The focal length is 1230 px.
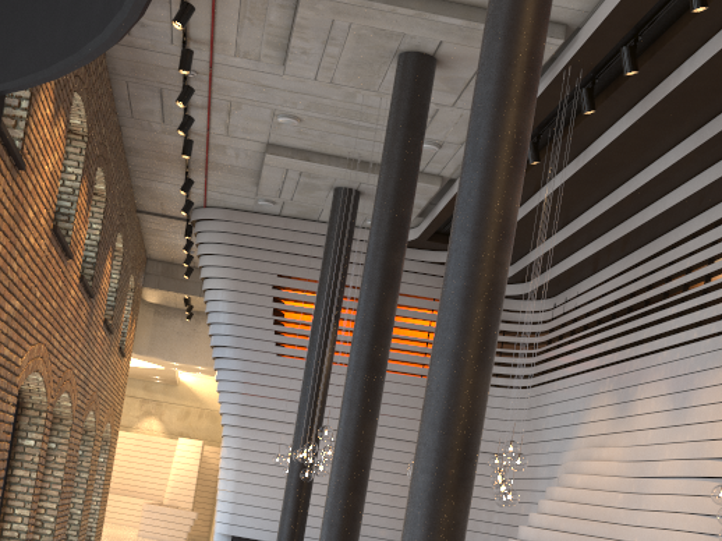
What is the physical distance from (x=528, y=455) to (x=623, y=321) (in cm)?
339

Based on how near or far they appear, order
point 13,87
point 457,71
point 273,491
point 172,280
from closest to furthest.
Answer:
point 13,87
point 457,71
point 273,491
point 172,280

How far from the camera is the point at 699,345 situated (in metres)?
12.8

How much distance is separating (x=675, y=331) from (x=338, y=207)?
5.43 m

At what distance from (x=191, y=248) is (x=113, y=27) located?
22.1 metres

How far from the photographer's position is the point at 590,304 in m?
17.2

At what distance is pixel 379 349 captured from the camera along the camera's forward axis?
1160 cm

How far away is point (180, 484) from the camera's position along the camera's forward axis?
34.4m

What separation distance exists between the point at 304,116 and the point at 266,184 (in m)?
2.99

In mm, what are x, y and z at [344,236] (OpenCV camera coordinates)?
(-225, -452, 17227)

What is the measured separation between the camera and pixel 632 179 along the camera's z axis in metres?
14.1

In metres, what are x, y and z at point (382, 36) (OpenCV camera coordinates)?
(0.19, -2.11, 11.90)

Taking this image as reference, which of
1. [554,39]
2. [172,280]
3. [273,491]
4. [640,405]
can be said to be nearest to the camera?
[554,39]

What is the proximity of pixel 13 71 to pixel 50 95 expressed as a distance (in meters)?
8.26

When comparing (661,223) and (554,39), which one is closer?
(554,39)

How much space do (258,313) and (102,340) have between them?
2704 mm

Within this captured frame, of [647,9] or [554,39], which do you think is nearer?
[647,9]

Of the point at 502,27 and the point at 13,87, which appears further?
the point at 502,27

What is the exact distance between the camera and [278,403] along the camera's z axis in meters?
20.0

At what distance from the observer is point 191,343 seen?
3251 centimetres

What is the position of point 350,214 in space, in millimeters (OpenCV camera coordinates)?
(-150, -755, 17311)

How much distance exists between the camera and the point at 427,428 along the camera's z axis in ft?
23.5

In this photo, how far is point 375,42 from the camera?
39.5ft
